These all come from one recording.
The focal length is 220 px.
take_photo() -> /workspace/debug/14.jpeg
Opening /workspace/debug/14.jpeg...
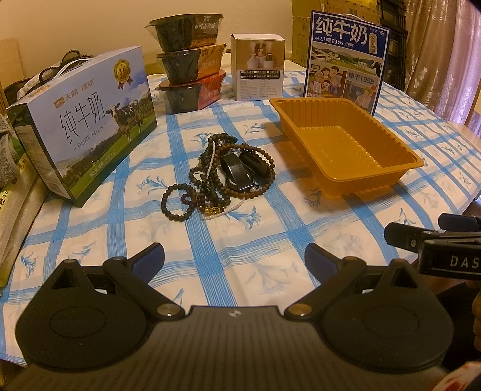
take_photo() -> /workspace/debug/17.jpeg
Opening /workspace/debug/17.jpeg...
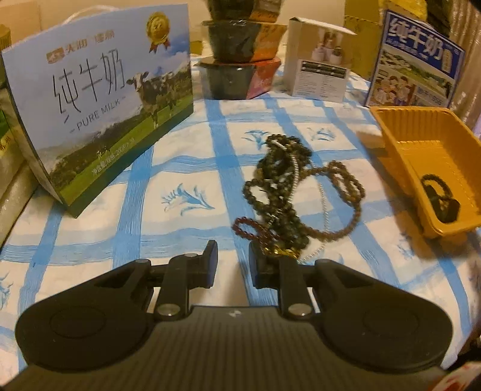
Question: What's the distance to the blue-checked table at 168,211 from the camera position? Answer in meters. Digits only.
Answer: 0.226

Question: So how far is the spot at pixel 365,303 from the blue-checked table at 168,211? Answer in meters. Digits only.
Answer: 0.204

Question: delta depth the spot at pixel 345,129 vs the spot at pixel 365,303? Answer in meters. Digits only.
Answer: 0.320

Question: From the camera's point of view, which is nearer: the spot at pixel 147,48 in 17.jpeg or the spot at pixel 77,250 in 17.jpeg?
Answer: spot at pixel 77,250 in 17.jpeg

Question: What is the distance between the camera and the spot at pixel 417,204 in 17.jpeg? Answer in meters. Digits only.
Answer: 0.213

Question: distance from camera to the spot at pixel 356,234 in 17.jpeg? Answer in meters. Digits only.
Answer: 0.211

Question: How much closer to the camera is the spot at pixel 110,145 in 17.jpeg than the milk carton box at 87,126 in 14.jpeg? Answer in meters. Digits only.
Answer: 0.065

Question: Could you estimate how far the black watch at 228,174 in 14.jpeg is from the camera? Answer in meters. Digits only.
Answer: 0.349

